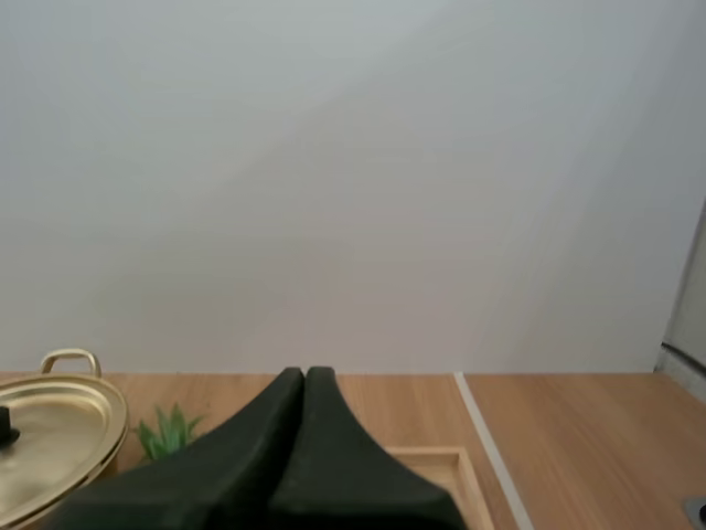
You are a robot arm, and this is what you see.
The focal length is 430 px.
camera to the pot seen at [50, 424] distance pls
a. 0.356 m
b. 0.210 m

a.

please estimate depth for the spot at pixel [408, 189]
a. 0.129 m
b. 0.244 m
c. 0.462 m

c.

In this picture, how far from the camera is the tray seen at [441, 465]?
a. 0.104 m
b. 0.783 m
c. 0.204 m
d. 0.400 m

d.

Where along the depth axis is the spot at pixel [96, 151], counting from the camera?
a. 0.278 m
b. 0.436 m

b.

